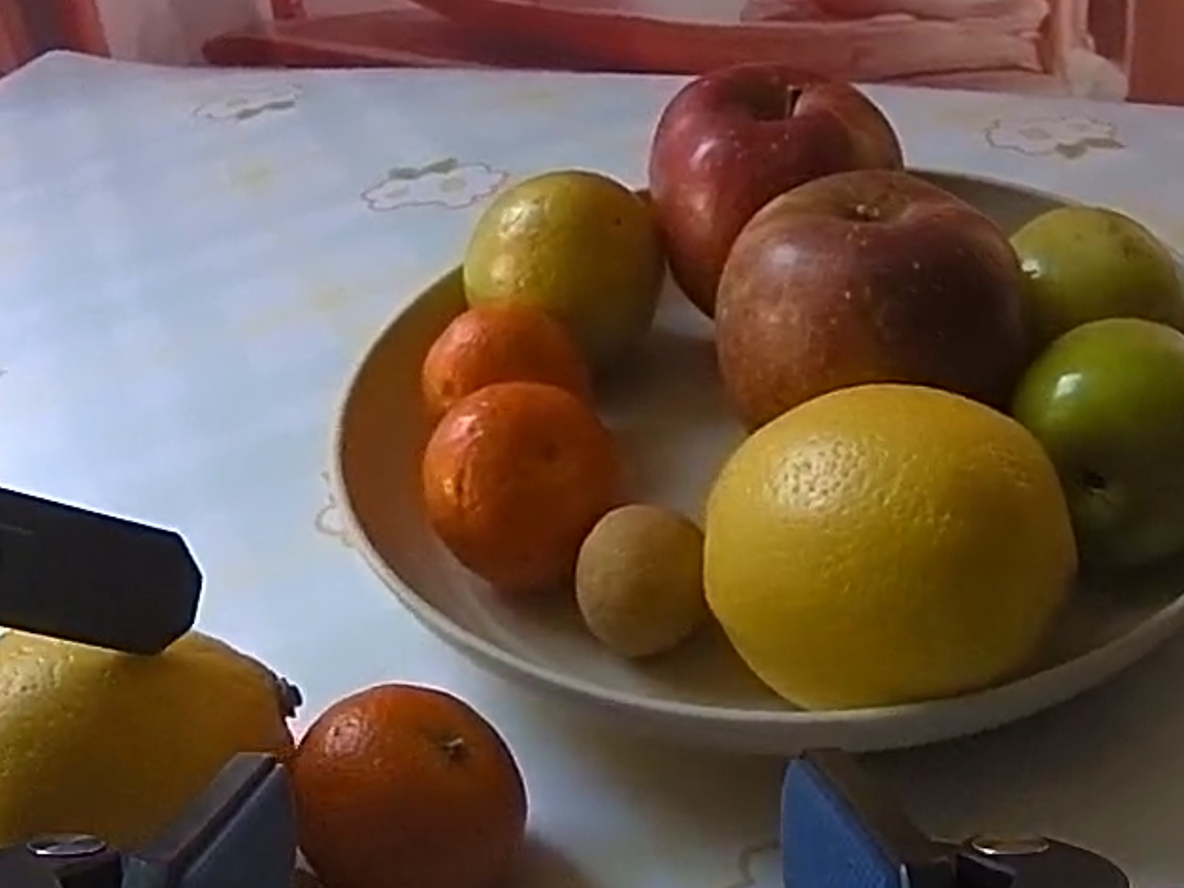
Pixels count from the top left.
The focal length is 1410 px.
Question: quick one: x, y, z of the yellow lemon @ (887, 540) from the camera in mm? axes x right, y forward, z up.
Answer: (51, 202, -14)

